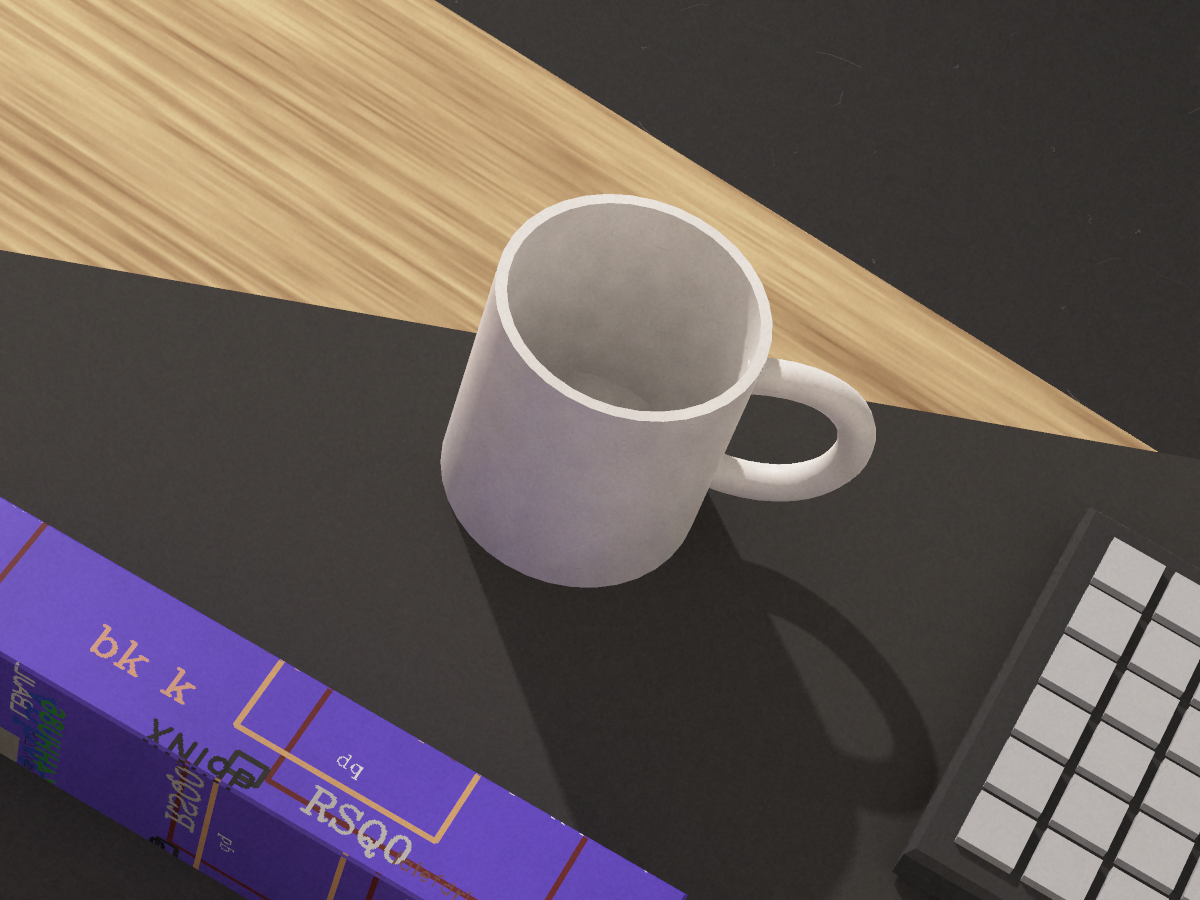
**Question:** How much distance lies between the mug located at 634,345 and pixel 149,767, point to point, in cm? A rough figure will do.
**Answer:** 19

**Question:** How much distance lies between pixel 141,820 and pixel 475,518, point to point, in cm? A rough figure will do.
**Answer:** 13

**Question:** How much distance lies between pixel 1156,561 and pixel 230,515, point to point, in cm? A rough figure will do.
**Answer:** 25

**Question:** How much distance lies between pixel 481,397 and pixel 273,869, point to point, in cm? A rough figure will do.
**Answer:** 13

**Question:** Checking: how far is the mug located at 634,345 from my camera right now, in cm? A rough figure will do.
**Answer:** 79

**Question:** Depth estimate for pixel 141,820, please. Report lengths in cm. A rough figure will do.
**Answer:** 69

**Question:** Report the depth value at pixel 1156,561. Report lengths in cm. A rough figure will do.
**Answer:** 79

